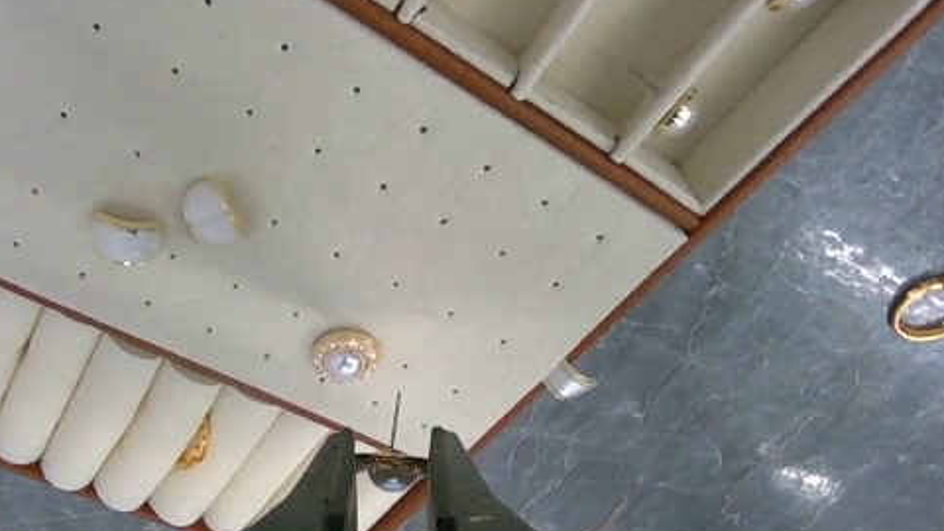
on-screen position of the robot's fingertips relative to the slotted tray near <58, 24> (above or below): below
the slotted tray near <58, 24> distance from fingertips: 9.6 centimetres
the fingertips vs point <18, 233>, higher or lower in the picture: lower
